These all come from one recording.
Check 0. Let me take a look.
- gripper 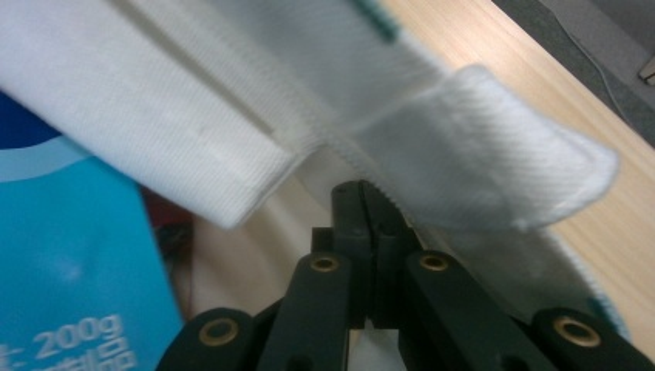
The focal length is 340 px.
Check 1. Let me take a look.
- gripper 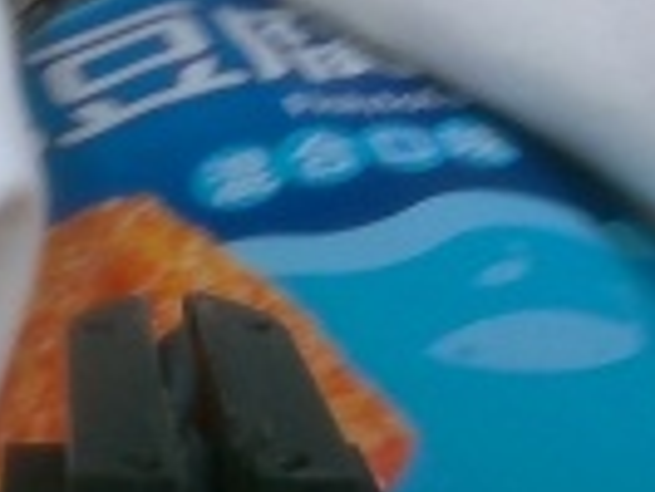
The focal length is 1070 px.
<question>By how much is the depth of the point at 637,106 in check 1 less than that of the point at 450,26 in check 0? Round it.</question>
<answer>6cm</answer>
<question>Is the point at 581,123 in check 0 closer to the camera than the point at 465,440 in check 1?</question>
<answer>no</answer>
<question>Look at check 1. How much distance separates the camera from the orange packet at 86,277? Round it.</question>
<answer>17cm</answer>
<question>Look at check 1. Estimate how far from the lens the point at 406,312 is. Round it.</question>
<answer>16cm</answer>
